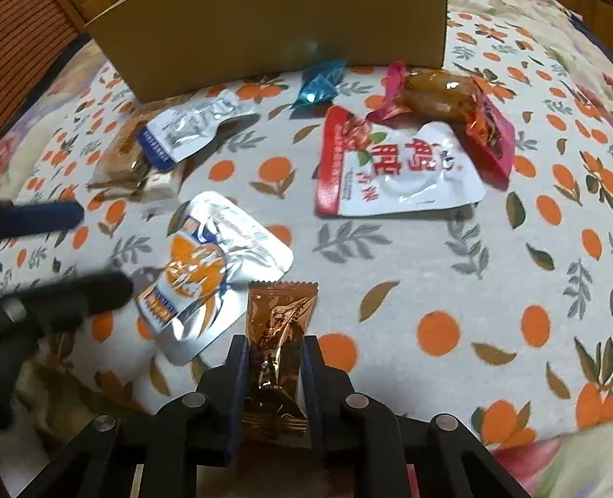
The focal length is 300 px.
- Give the depth of the brown candy wrapper near 278,325 relative to the camera. Measure in meters.
= 0.122
- Which one is closer up, point 281,79 or point 412,310?
= point 412,310
- Which is the closer of the two, point 426,368 or point 169,328?
= point 426,368
